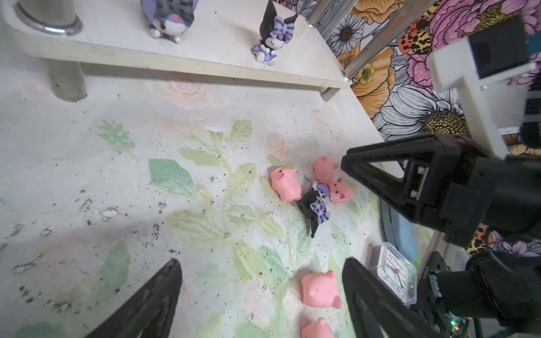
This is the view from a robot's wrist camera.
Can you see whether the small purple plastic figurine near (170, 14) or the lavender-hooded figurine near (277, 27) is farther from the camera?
The lavender-hooded figurine.
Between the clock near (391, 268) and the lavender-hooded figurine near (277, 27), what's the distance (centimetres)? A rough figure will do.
Approx. 35 centimetres.
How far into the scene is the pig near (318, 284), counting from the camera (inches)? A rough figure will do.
Approx. 8 inches.
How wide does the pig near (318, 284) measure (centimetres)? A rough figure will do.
Approx. 4 centimetres.
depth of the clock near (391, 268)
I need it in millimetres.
Approx. 281 millimetres.
